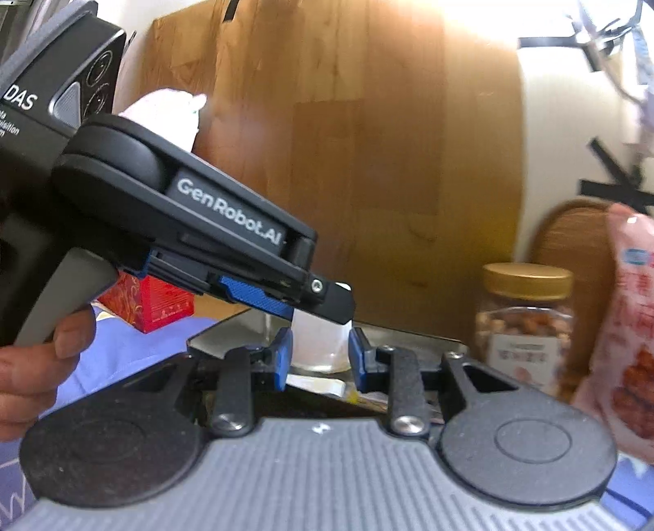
[request] Compare the depth of the point at (342, 22) and the point at (258, 371); which is closer to the camera?
[reply] The point at (258, 371).
[request] Of the point at (249, 114) and the point at (387, 134), which one is farther from the camera?
[reply] The point at (249, 114).
[request] Compute the depth of the point at (507, 107) in camera coordinates. Roughly is fine. Don't use digits.
[reply] Two hundred thirty-four millimetres.
[request] whats closer to the camera the point at (136, 32) or the point at (400, 439)
[reply] The point at (400, 439).
[request] what is distance between the point at (387, 134) and the point at (400, 439)
Roughly is fine. Don't use digits.
[reply] Three hundred three millimetres.
